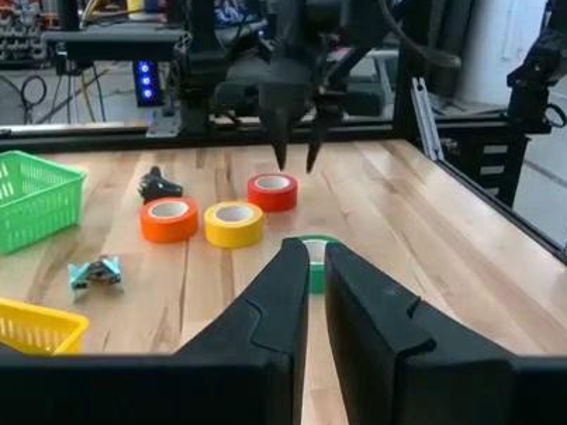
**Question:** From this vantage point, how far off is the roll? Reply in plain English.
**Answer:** Around 21.2 inches.

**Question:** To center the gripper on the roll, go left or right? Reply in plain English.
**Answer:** Left.

